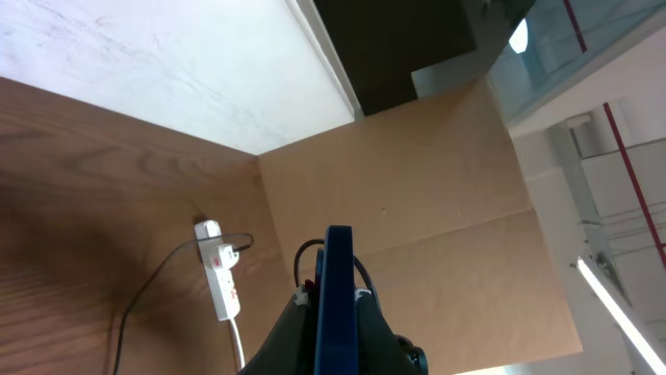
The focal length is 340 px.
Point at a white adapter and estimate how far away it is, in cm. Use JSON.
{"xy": [219, 254], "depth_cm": 66.9}
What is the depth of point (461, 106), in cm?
97.7
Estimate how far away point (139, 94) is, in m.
0.546
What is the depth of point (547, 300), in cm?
90.9
